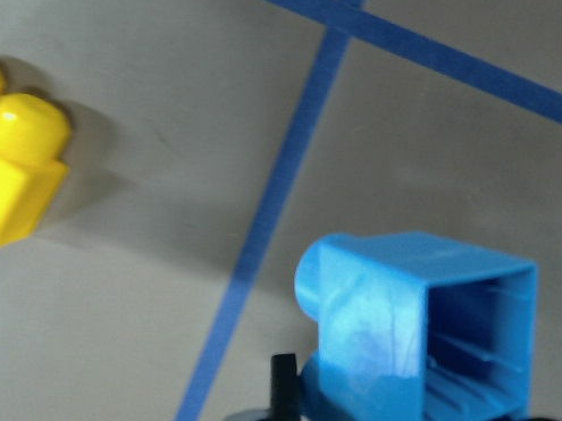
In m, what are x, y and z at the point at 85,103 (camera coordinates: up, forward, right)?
(0.044, 0.216, -0.080)

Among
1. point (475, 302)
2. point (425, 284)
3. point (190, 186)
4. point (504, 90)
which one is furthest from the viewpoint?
point (190, 186)

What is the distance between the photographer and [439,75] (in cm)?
19.8

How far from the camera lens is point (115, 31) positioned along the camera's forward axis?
0.208 m

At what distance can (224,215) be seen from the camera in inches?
8.60

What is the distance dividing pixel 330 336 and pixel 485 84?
0.123m

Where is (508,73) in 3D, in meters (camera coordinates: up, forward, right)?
(0.051, 0.195, 0.085)

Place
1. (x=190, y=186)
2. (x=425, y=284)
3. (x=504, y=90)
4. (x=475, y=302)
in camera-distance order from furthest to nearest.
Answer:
(x=190, y=186)
(x=504, y=90)
(x=475, y=302)
(x=425, y=284)

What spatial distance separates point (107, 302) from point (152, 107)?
88 millimetres

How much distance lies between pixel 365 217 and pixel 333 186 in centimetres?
1.8

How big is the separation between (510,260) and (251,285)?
120 millimetres

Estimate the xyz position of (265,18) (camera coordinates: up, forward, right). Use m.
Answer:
(0.074, 0.201, -0.006)

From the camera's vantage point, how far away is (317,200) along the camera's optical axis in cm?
21.3

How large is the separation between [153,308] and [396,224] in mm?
110

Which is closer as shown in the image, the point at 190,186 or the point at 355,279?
the point at 355,279

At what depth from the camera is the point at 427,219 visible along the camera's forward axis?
20.9cm

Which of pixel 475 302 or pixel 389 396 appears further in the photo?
pixel 475 302

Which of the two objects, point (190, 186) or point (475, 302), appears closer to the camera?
point (475, 302)

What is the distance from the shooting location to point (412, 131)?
0.665 feet

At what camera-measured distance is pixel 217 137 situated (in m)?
0.212

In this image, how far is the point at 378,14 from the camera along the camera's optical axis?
19.6 cm

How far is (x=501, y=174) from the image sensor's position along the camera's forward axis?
20.2cm

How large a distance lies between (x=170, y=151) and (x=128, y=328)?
3.21 inches
